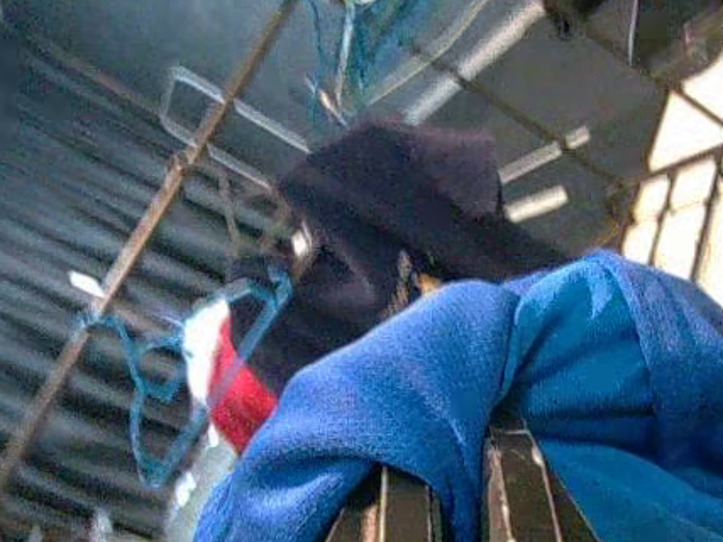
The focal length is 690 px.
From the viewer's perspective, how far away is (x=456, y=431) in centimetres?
8.5

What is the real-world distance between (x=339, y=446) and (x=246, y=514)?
0.071 ft

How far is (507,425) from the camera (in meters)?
0.092

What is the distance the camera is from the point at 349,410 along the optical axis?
0.086 m

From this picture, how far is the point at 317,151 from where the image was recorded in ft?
2.467

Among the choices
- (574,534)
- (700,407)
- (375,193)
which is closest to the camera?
(574,534)

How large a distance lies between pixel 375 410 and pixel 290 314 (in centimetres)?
70.0

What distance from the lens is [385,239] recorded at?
2.544 feet

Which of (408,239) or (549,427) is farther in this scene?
(408,239)

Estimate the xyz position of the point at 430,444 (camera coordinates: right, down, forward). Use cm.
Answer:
(0.8, 2.1, 8.2)

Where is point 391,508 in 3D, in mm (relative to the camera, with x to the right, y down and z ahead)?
(3, 27, 76)

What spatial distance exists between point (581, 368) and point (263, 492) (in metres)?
0.051

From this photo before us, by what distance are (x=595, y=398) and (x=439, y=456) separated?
0.107 ft

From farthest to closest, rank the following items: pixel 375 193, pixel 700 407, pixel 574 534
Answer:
pixel 375 193, pixel 700 407, pixel 574 534

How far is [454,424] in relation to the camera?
0.085m

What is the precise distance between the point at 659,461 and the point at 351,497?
0.054m

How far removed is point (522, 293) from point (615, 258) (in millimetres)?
17

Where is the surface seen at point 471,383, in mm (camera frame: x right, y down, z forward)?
(15, 15, 91)

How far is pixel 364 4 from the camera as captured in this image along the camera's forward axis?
2.880 feet

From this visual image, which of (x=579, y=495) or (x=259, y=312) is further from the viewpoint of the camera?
(x=259, y=312)

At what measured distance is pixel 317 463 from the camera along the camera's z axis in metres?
0.085

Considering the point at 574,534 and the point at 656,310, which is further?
the point at 656,310

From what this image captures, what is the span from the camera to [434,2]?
848mm
